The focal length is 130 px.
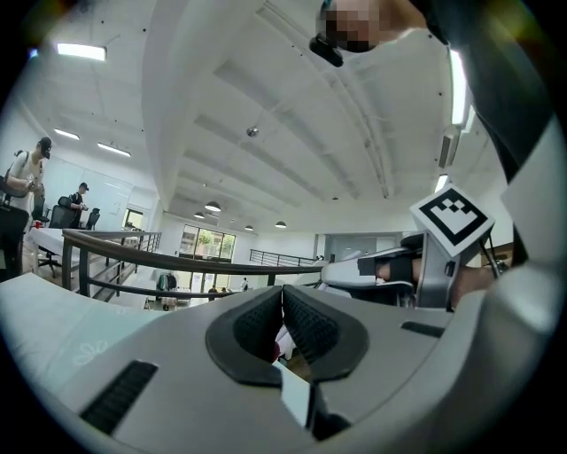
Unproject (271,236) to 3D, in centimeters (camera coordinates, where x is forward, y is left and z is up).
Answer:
(725.6, 61.6, -63.4)

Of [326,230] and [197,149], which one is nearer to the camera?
[197,149]

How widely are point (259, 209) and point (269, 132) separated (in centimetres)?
486.2

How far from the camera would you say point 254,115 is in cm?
231.3

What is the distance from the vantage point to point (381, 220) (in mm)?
4380

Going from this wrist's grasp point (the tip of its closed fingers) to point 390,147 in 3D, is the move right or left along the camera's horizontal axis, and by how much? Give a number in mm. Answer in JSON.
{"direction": "right", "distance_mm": 2300}

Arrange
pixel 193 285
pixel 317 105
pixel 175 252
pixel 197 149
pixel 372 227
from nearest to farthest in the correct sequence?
pixel 317 105 → pixel 197 149 → pixel 372 227 → pixel 175 252 → pixel 193 285

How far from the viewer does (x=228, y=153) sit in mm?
3555

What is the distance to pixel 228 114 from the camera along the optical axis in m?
2.286

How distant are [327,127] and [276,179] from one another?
2.782 meters

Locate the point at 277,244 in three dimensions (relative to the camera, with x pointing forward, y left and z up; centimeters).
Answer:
(699.8, 26.8, -103.4)

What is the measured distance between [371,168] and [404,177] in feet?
3.628

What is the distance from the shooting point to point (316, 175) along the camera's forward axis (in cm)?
432.7

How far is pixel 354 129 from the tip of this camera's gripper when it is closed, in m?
2.845

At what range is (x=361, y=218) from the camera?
486.3cm

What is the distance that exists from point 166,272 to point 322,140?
8575mm

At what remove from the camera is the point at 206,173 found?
14.298ft

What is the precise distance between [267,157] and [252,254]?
16.390 ft

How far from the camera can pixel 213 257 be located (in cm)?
613.0

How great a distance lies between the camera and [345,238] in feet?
19.018

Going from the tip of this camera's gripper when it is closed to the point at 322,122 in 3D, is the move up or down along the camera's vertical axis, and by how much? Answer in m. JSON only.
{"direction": "up", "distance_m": 2.084}

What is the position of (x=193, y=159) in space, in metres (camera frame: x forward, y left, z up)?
(3.509, 2.801, 2.063)

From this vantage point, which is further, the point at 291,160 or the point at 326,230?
the point at 326,230

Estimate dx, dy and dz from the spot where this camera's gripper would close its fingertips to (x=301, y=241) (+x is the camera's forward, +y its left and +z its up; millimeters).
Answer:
(6220, -894, -757)

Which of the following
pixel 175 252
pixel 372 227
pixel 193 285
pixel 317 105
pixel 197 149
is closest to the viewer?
pixel 317 105

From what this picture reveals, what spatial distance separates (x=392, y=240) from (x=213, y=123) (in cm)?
727.6

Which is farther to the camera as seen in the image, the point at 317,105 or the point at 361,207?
the point at 361,207
